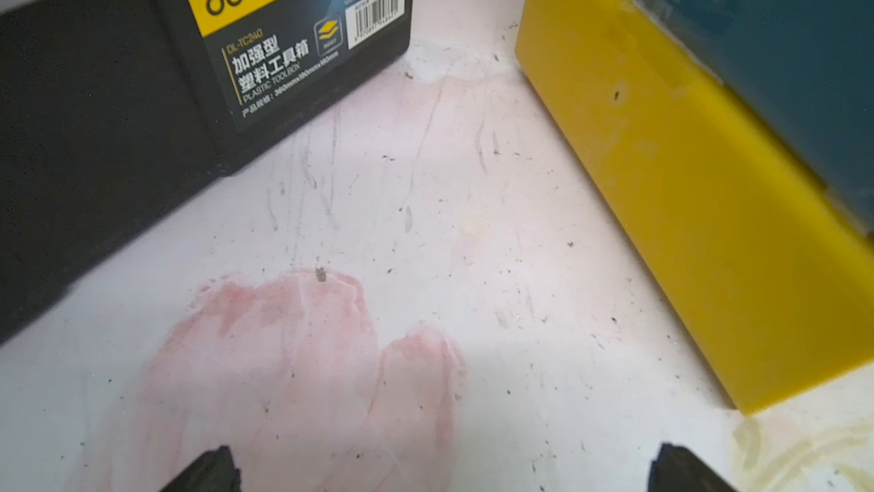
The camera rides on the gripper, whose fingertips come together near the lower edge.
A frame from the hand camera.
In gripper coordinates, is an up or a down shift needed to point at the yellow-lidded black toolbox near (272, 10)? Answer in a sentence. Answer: It's up.
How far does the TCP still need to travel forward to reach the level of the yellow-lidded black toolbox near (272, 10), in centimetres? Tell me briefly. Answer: 12.0 centimetres more.
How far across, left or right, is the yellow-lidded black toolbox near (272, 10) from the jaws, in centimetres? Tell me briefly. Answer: 6.5 centimetres left, more or less.
